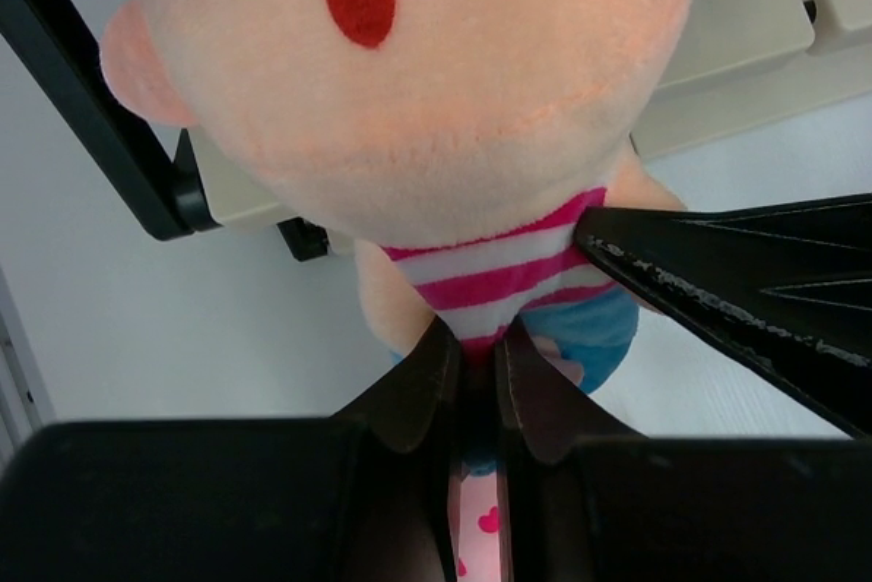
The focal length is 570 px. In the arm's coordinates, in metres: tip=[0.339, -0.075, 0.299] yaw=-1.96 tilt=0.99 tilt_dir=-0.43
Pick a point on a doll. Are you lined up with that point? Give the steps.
Doll: pixel (430, 70)
Going straight down, the gripper lands at: (463, 317)
Offset right in the image: about -0.010 m
Offset up in the image: about 0.038 m
Image right, in the arm's axes = (cos(yaw), sin(yaw)) = (cos(-1.96), sin(-1.96)) = (-0.379, -0.925)
Image up, in the arm's axes = (-sin(yaw), cos(yaw)) = (0.925, -0.379)
Move = offset right * image right + offset up * image up = -0.010 * (-0.379, -0.925) + 0.038 * (0.925, -0.379) = (0.039, -0.005) m
New position = tip + move = (0.339, -0.075) + (0.039, -0.005) = (0.378, -0.080) m
Distance to move = sqrt(0.039^2 + (-0.005)^2) = 0.039 m
Lined up (within 0.02 m)? 0.039 >= 0.02, so no
